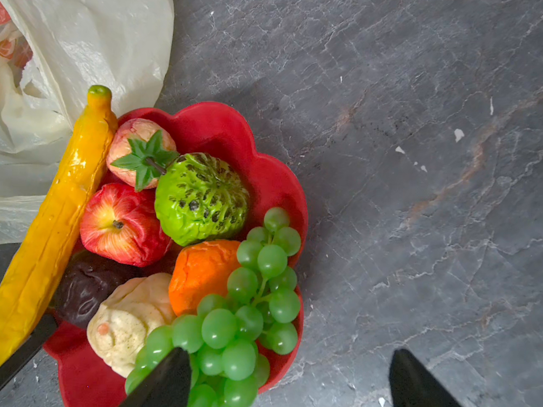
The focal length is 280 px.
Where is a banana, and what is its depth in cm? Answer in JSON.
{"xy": [52, 227], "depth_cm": 22.0}
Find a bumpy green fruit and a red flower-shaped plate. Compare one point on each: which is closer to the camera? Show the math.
Bumpy green fruit: pixel (202, 198), depth ~ 20.5 cm
Red flower-shaped plate: pixel (219, 126), depth ~ 24.5 cm
Compare the depths: 20.5 < 24.5
Answer: bumpy green fruit
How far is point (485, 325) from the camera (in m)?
0.206
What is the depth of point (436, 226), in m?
0.227
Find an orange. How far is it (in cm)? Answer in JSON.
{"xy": [202, 271], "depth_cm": 19.3}
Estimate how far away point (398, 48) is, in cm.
26.4
